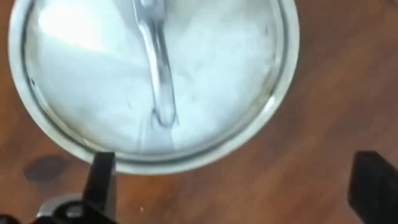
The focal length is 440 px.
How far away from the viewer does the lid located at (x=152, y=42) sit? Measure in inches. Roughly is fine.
Somewhere near 12 inches.
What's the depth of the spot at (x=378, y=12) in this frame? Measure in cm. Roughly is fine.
Looks like 35 centimetres.
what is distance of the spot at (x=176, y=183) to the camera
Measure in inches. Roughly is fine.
Looks like 16 inches.
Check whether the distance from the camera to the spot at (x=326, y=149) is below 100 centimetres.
yes
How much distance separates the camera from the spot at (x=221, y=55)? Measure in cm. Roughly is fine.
About 32 centimetres from the camera.
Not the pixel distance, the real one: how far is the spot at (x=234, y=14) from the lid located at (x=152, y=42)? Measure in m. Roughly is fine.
It's about 0.06 metres.
